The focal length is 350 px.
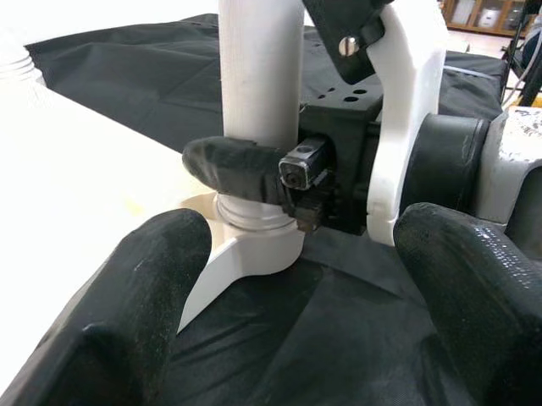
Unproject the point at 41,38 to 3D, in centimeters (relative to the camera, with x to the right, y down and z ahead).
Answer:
(-30.7, -21.8, 45.2)

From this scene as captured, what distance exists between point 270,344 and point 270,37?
0.133m

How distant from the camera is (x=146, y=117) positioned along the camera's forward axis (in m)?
0.317

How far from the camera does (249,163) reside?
0.450 ft

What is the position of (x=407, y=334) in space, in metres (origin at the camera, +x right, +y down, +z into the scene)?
(0.064, 0.063, 0.161)

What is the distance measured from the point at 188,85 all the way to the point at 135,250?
340mm

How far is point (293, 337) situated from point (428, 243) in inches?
3.90

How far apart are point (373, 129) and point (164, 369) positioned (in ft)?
0.316

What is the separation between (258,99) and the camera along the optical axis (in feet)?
0.481

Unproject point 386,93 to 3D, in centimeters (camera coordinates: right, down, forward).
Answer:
(3.5, -3.4, 10.6)

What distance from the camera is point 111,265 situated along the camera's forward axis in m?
0.065

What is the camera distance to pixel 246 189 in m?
0.144

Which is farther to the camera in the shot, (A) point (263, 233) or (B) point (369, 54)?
(A) point (263, 233)

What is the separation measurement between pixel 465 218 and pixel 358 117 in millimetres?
56

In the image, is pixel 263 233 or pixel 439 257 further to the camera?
pixel 263 233

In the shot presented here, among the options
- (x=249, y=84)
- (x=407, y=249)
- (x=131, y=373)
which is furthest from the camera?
(x=249, y=84)

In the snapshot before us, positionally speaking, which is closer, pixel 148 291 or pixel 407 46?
pixel 148 291

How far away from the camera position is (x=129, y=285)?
0.061 meters

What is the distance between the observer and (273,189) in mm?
135

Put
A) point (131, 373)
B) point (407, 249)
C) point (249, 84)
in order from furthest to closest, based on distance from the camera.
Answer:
point (249, 84)
point (407, 249)
point (131, 373)

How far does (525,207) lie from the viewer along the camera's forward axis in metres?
0.102

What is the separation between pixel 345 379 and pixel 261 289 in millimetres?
61

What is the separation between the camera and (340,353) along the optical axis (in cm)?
15.4
